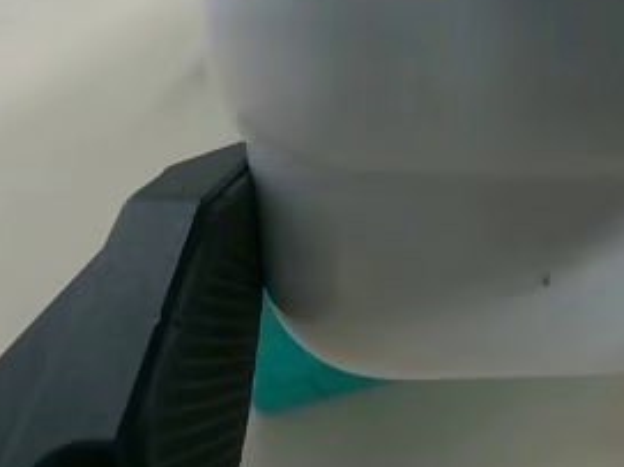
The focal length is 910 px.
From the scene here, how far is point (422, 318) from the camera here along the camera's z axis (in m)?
0.086

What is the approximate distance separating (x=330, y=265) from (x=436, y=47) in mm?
26

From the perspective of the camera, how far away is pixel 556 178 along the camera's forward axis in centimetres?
7.5

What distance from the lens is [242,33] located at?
0.075m

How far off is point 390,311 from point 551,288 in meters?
0.015

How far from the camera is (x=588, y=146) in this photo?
0.227 ft

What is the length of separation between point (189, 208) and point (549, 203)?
3.1 cm

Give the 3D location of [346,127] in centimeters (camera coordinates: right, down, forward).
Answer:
(0.3, -0.9, 7.4)

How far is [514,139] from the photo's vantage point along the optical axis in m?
0.071

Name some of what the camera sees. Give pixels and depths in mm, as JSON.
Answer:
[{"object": "case", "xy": [498, 169], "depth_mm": 73}]

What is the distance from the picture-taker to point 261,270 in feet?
0.305

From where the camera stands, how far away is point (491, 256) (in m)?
0.081

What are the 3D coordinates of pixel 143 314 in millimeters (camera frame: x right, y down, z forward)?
(-12, 6, 69)

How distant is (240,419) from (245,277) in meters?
0.013

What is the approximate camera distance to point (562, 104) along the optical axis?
0.224ft
